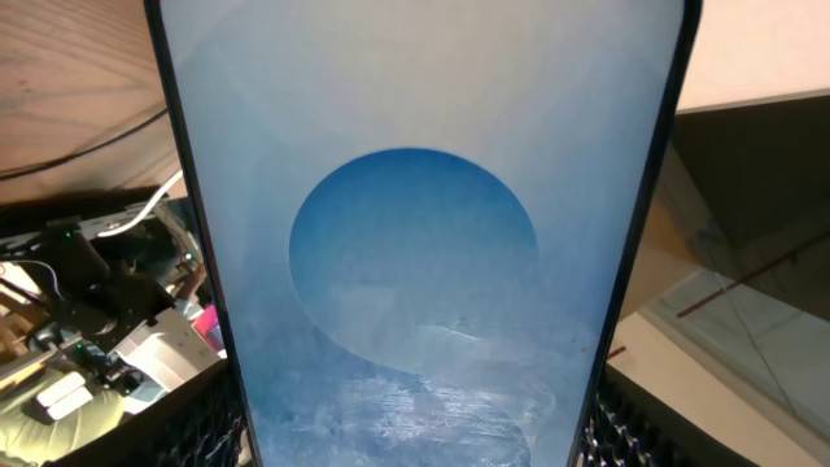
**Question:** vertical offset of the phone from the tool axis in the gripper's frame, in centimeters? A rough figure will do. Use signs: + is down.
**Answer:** -6

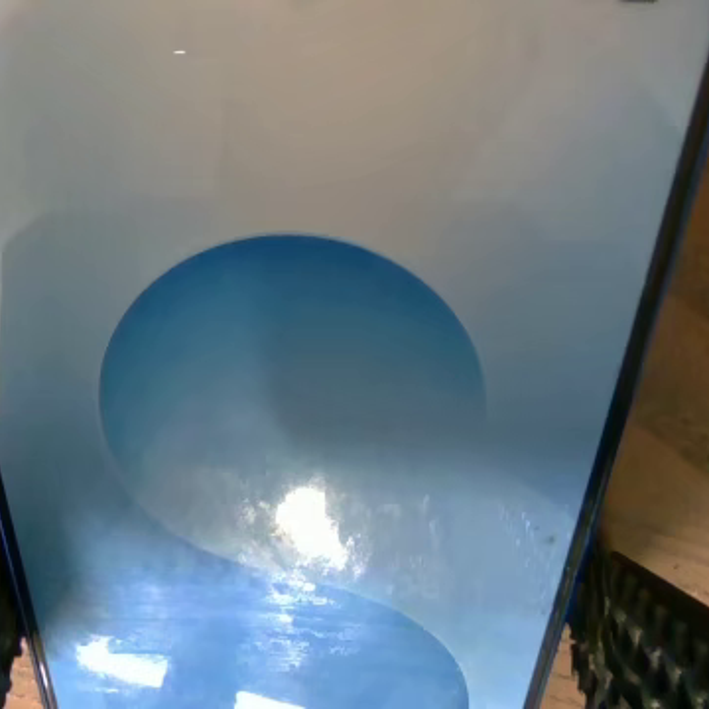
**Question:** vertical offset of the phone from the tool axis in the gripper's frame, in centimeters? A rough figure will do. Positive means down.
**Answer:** -6

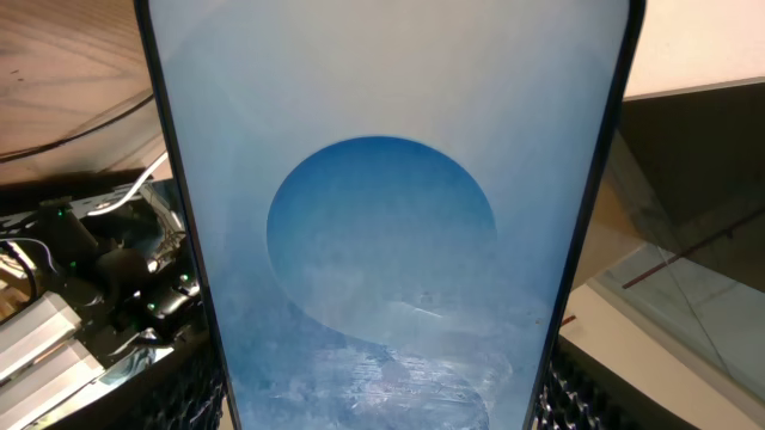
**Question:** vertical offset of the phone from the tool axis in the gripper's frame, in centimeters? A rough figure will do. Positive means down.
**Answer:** -6

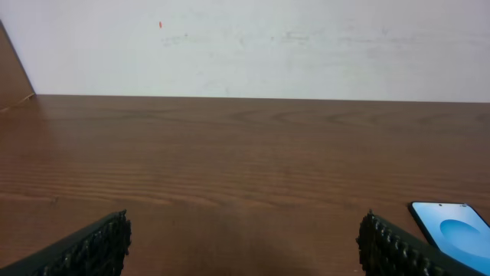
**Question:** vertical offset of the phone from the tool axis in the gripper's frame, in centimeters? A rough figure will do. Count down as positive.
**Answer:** 15

